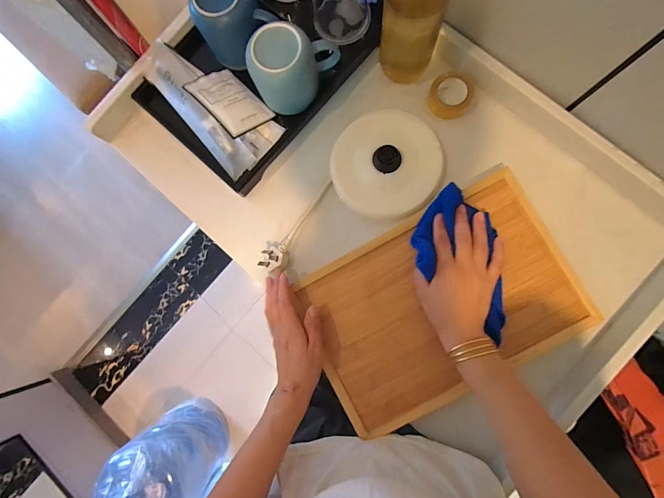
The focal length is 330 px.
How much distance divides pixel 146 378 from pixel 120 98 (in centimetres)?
119.5

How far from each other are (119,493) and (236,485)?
0.836 m

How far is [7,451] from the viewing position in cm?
132.7

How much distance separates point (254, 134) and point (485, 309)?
1.211 ft

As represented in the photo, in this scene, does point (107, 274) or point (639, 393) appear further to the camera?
point (107, 274)

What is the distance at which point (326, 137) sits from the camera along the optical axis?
47.8 centimetres

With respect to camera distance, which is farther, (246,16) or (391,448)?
(246,16)

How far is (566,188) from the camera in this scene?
0.428 meters

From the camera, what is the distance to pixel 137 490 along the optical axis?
0.847 meters

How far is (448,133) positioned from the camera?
46.1 cm

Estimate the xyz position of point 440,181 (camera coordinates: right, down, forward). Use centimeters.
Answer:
(14.3, -8.9, 43.2)

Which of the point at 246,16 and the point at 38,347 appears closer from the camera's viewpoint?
the point at 246,16

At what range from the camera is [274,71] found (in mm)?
383

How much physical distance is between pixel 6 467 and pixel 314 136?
6.122ft

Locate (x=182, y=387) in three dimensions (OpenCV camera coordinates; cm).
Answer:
(-60.8, 56.5, 132.9)

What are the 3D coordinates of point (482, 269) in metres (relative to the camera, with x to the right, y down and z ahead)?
(0.172, 0.024, 0.371)

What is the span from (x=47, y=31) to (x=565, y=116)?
1.198m

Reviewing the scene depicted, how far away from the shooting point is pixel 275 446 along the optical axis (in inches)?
13.56

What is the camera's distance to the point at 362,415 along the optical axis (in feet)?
1.332

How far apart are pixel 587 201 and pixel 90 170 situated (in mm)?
1745

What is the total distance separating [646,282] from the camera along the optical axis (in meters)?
0.407

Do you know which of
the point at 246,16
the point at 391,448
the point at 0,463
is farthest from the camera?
the point at 0,463

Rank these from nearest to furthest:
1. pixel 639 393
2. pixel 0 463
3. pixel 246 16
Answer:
pixel 246 16 → pixel 639 393 → pixel 0 463
